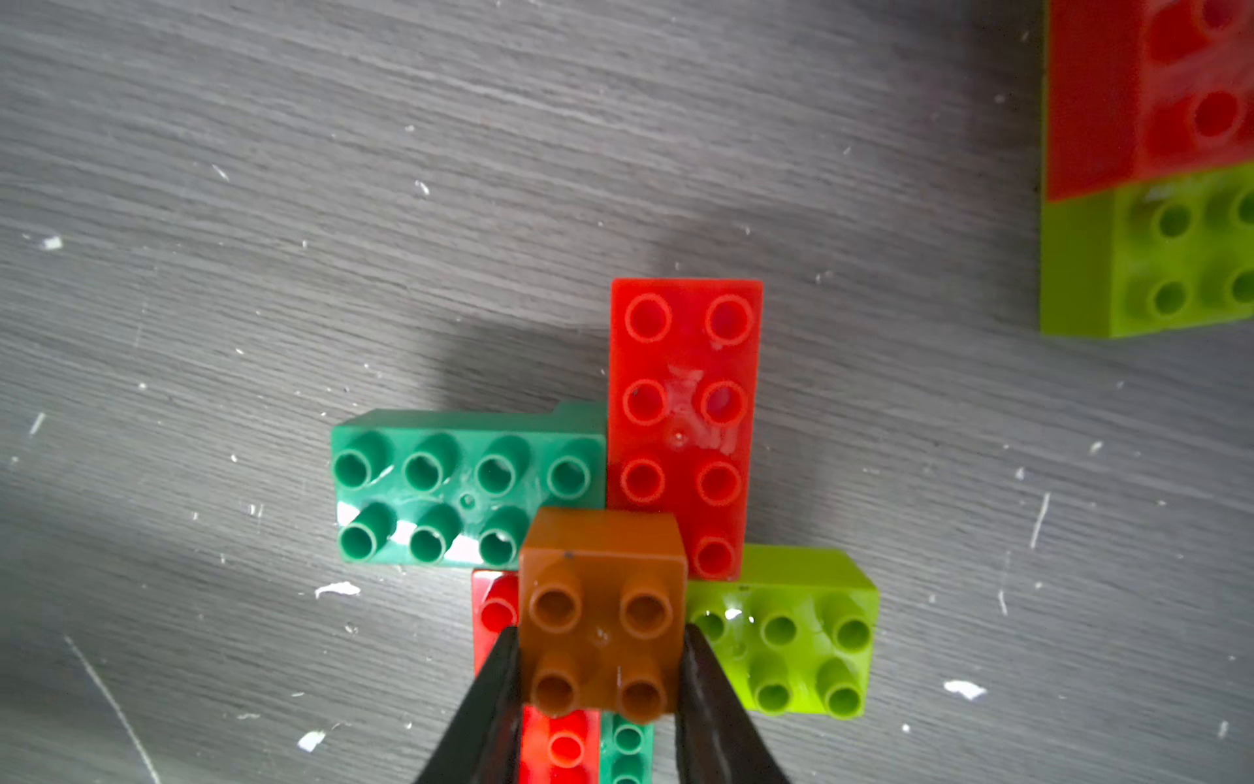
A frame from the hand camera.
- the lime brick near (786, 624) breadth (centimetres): 4
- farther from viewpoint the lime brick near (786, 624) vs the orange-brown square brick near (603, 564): lime brick
